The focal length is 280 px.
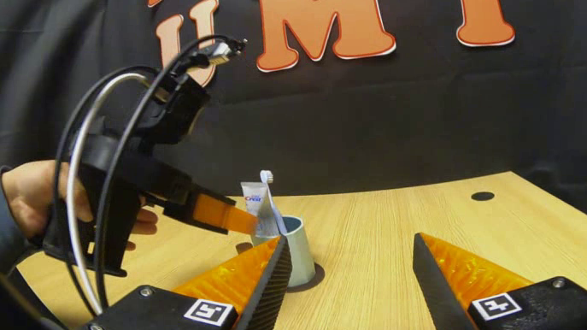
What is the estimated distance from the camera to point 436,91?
53.2 cm

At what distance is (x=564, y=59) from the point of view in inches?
13.67

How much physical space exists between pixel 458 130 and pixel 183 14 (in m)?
0.927

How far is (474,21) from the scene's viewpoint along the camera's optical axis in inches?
16.52

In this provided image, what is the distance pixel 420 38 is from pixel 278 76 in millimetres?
373

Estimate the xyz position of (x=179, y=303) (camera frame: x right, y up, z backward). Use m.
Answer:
(-0.045, -0.059, -0.083)

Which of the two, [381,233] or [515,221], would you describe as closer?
[515,221]

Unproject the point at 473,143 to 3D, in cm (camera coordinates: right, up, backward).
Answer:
(42.2, 4.5, -54.5)

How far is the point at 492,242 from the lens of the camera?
32.8cm

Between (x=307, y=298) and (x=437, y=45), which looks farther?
(x=437, y=45)

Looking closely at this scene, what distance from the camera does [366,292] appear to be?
0.323 m

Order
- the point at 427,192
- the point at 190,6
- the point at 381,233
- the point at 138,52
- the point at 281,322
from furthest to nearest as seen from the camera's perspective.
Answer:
the point at 138,52
the point at 190,6
the point at 427,192
the point at 381,233
the point at 281,322

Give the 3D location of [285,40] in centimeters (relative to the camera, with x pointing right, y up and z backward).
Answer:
(-3.0, 35.3, -63.0)

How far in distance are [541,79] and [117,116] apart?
49.93 inches

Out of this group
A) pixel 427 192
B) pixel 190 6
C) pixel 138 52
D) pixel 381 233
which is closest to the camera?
pixel 381 233

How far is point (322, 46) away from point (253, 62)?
205 millimetres

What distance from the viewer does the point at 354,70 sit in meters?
0.593

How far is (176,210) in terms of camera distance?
26.9cm

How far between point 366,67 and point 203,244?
0.581 metres

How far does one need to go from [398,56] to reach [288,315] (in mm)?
599

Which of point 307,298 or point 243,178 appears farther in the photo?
point 243,178

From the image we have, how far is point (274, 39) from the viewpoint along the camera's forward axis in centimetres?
64.1

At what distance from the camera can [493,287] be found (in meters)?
0.078
